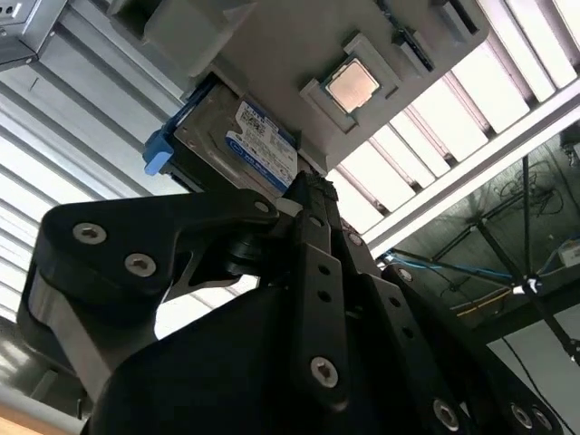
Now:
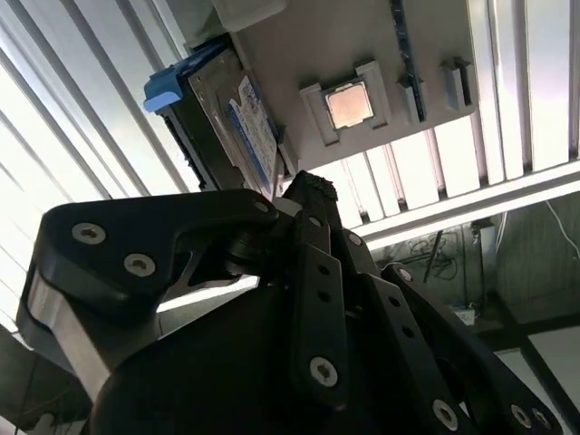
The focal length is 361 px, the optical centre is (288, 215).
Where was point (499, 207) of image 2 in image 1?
[560, 124]
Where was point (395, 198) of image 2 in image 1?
[440, 156]
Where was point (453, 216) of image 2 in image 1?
[509, 153]
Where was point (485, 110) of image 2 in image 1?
[500, 28]
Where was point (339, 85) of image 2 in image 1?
[334, 71]
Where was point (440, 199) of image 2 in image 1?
[490, 139]
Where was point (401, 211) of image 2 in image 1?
[452, 167]
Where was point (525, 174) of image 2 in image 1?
[578, 75]
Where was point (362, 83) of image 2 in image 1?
[355, 60]
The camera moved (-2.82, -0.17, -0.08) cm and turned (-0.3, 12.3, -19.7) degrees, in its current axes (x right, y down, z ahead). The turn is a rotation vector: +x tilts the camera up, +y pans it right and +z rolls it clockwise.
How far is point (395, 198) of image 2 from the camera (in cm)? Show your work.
Match in image 1: (440, 156)
Lens distortion: small
With the camera's turn undone = (440, 156) rotated by (0.3, -12.3, 19.7) degrees = (367, 197)
Shift in x = 367 - 395 = -28 px
Pixels from centre = 367 - 288 = 79 px
Depth = (focal length × move right - pixels from centre × move ahead) / shift = (361 × (-2.82) - 79 × (-0.08)) / (-28) = (-1018.02 - (-6.32)) / (-28) = -1011.7 / (-28) = 36.1 cm
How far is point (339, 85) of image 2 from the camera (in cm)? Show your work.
Match in image 1: (334, 71)
Lens distortion: small
With the camera's turn undone = (334, 71) rotated by (0.3, -12.3, 19.7) degrees = (303, 82)
Shift in x = 303 - 339 = -36 px
Pixels from centre = 303 - 288 = 15 px
Depth = (focal length × move right - pixels from centre × move ahead) / shift = (361 × (-2.82) - 15 × (-0.08)) / (-36) = (-1018.02 - (-1.2)) / (-36) = -1016.82 / (-36) = 28.2 cm
